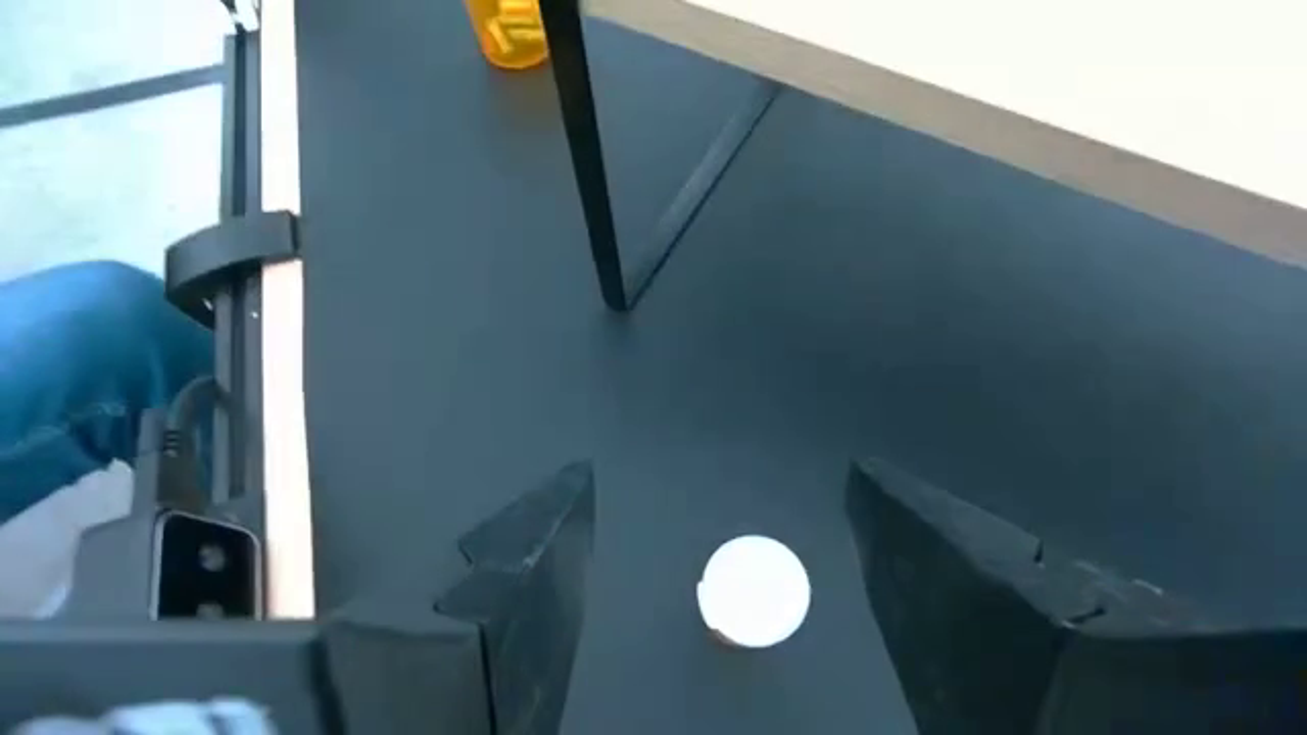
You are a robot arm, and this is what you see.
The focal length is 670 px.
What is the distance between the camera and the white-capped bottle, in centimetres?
16.3
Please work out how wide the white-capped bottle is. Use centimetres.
2.8
